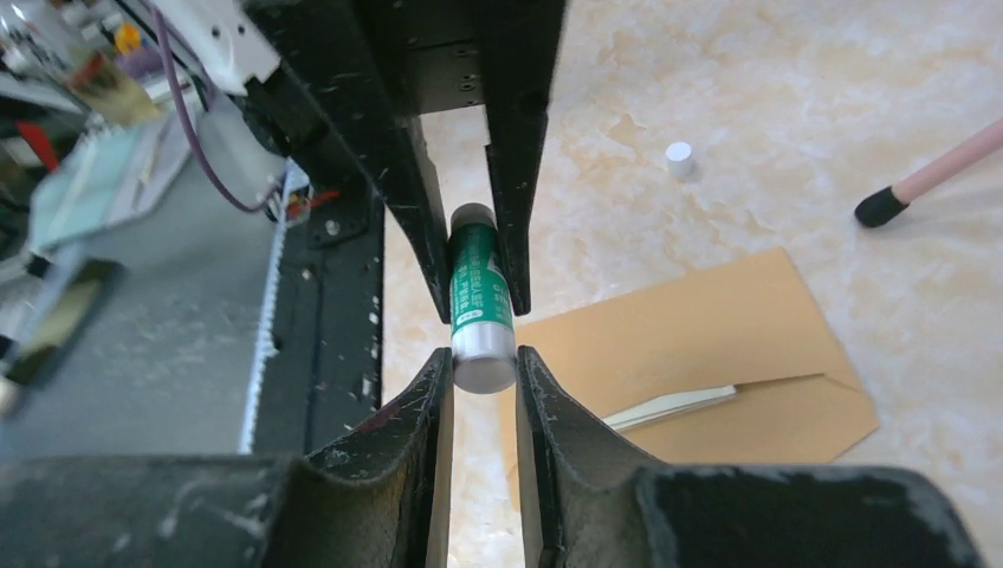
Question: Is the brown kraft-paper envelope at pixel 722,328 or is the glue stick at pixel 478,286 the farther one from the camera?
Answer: The brown kraft-paper envelope

